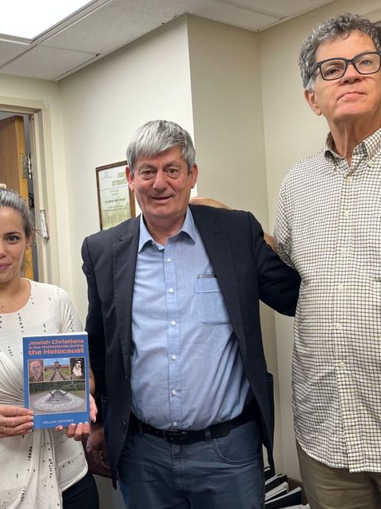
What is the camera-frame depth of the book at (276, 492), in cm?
242.6
